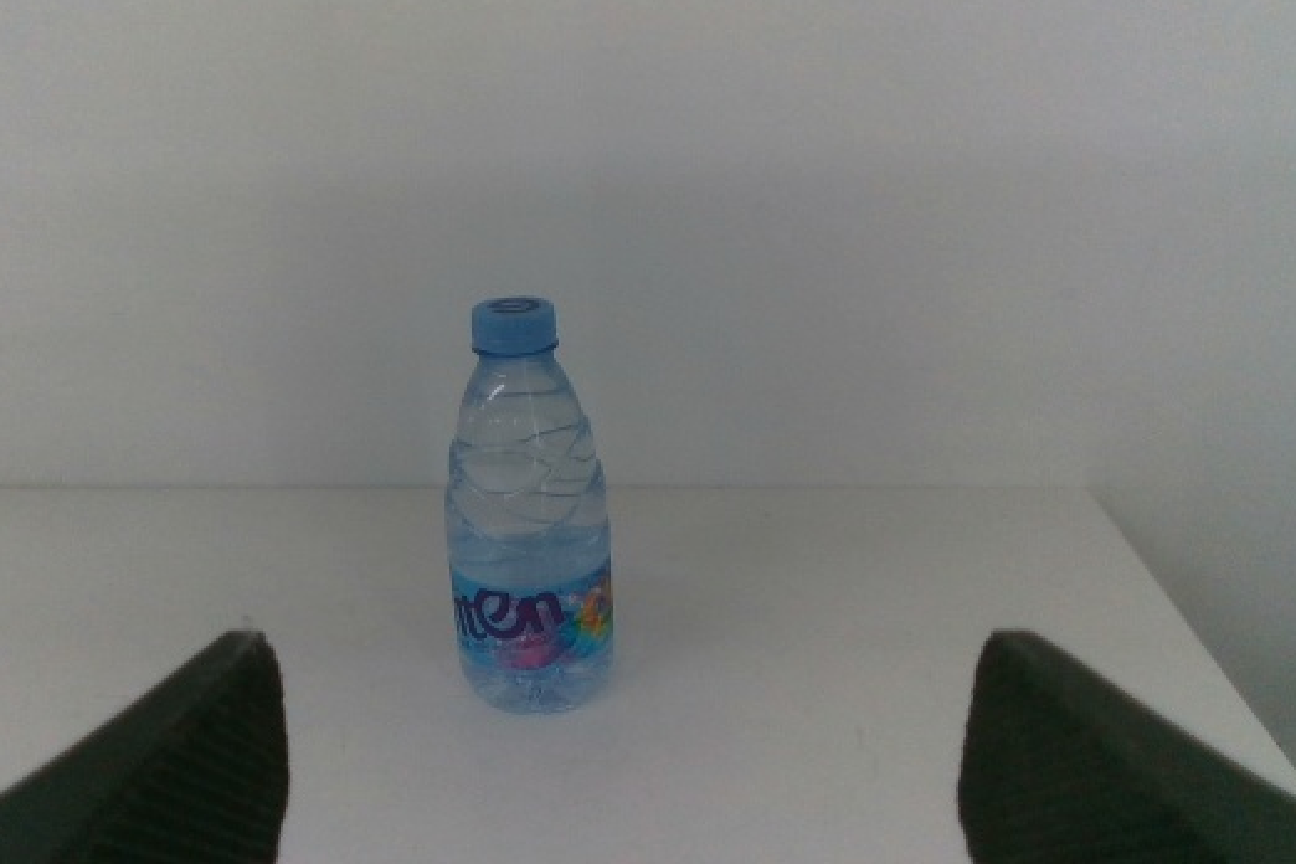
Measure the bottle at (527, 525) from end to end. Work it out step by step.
Actual size ≈ 16.6 cm
Edge pixels: (512, 298), (540, 712)
Size in pixels = √((540 − 512)² + (712 − 298)²) = 415 px
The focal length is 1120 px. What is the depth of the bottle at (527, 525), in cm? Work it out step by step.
Distance = focal length × actual size / size in pixels = 1120 × 16.6 / 415 = 44.8 cm
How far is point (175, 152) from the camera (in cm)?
60.9
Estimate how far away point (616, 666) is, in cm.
48.5
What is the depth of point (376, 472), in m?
0.674
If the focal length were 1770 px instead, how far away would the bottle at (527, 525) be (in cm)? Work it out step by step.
Distance = focal length × actual size / size in pixels = 1770 × 16.6 / 415 = 70.8 cm
